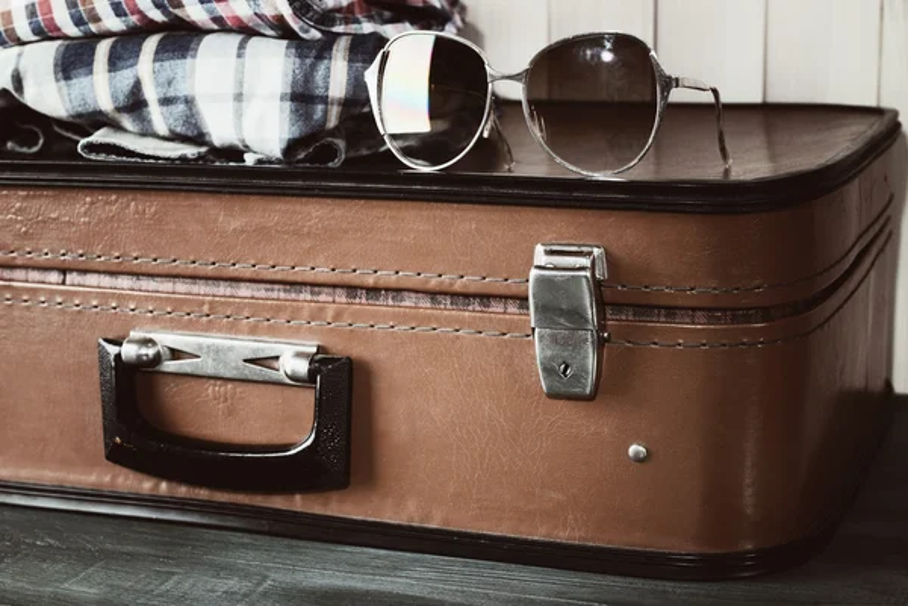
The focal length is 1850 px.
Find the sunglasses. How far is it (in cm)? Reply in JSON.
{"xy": [554, 99], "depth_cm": 86.9}
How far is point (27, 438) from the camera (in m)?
0.867
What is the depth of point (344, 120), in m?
0.855
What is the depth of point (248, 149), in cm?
85.2
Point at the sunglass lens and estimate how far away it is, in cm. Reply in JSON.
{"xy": [593, 100], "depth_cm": 90.5}
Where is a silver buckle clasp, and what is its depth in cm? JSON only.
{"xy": [568, 317], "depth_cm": 76.5}
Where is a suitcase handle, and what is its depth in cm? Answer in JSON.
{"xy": [226, 465], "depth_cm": 81.9}
